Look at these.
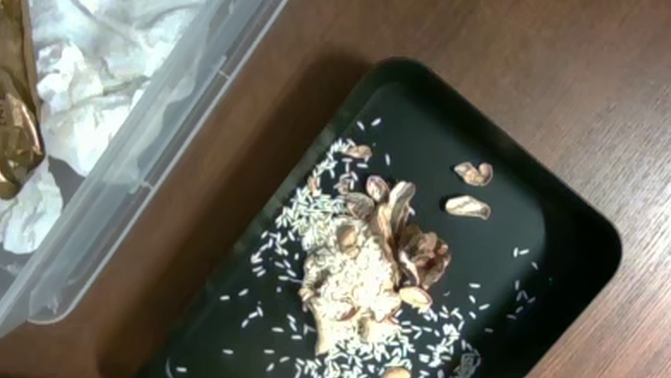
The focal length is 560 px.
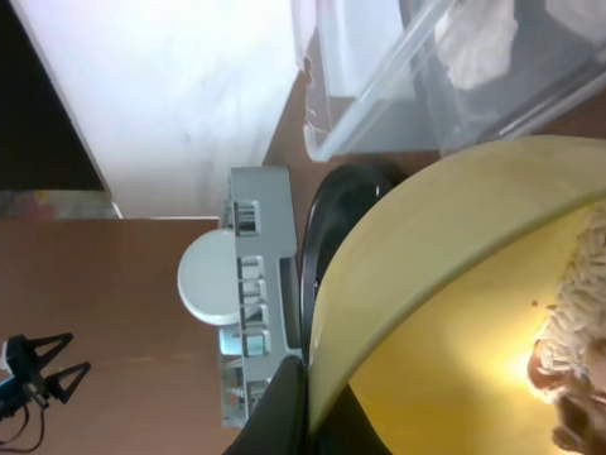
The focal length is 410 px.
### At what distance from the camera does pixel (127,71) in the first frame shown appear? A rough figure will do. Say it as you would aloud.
thirty-four centimetres

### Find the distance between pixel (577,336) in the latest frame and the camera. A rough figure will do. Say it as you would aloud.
thirteen centimetres

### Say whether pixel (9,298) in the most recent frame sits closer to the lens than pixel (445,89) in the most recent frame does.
no

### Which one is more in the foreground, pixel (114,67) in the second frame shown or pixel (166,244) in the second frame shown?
pixel (114,67) in the second frame shown

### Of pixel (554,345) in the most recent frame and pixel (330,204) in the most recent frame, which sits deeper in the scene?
pixel (330,204) in the most recent frame

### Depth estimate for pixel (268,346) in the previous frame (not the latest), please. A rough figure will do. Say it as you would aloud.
thirty-seven centimetres

